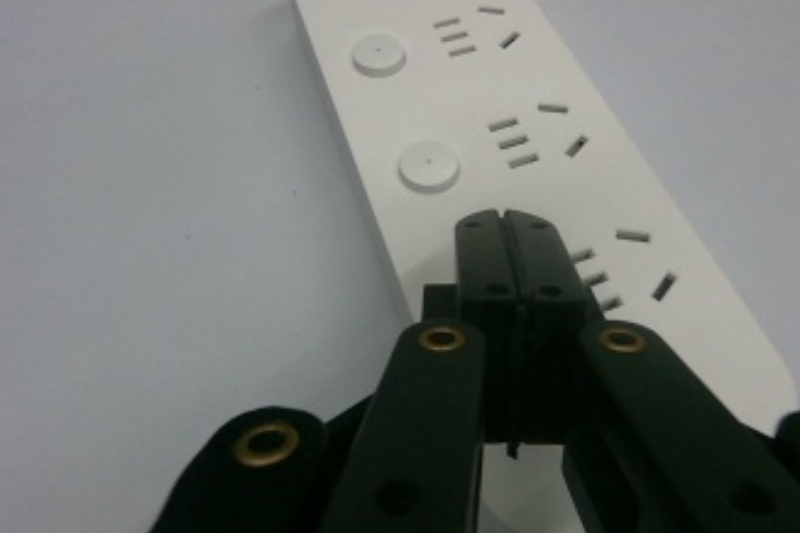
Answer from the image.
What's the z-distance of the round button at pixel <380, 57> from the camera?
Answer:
14.4 cm
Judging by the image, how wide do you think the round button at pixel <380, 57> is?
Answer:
1.4 cm
